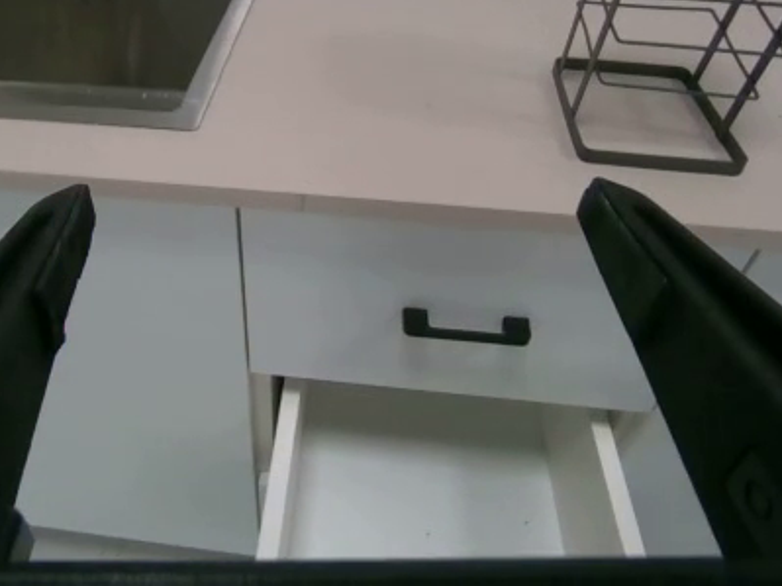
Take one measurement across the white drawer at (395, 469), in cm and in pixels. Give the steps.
Actual size ~ 32.2 cm
Opposite edges: (271, 469), (620, 469)
Size in the image = 620 - 271 = 349 px
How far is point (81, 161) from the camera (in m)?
0.464
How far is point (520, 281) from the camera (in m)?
0.494
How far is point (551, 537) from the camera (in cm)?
67.3
